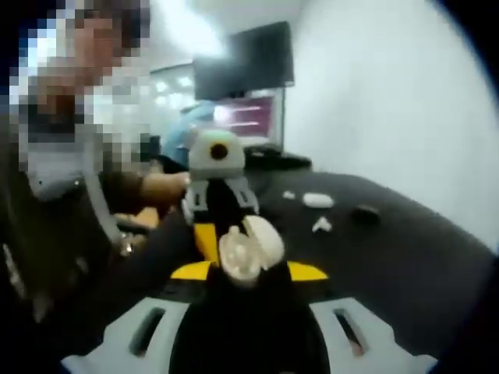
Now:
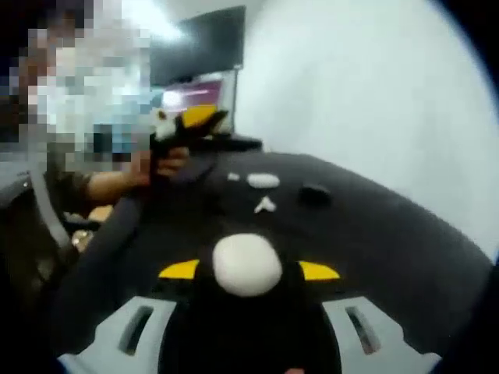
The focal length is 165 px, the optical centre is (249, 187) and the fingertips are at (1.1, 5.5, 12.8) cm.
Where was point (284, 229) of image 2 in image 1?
[334, 249]
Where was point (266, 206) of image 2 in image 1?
[322, 225]
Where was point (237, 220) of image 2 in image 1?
[291, 238]
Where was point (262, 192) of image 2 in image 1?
[318, 212]
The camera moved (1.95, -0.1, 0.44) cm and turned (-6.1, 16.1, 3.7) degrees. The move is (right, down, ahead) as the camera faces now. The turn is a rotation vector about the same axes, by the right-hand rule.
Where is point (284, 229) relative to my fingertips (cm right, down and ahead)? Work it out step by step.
Match in image 1: (334, 249)
Lens distortion: too large to triangulate
Depth: about 19.8 cm
Right of the camera: about 4.3 cm
Down from the camera: about 5.2 cm
From the fingertips = (right, down, depth) - fingertips = (4.3, 5.2, 19.8) - (1.1, 5.5, 12.8) = (3.2, -0.3, 7.0) cm
Would closing now pinch that exact spot? no
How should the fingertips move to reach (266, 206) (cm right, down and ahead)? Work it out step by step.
Match in image 1: (322, 225)
Lens distortion: small
Corrected for the turn = (322, 225) rotated by (6.1, -16.1, -3.7) degrees = (272, 202)
Shift in x = 272 - 266 = 6 px, too small to triangulate
Depth: about 24.2 cm
Right of the camera = (x - centre x) * depth / focal length = (266 - 249) * 24.2 / 165 = 2.5 cm
Down from the camera = (y - centre y) * depth / focal length = (206 - 187) * 24.2 / 165 = 2.8 cm
From the fingertips = (right, down, depth) - fingertips = (2.5, 2.8, 24.2) - (1.1, 5.5, 12.8) = (1.4, -2.7, 11.4) cm
Would closing now pinch that exact spot? no
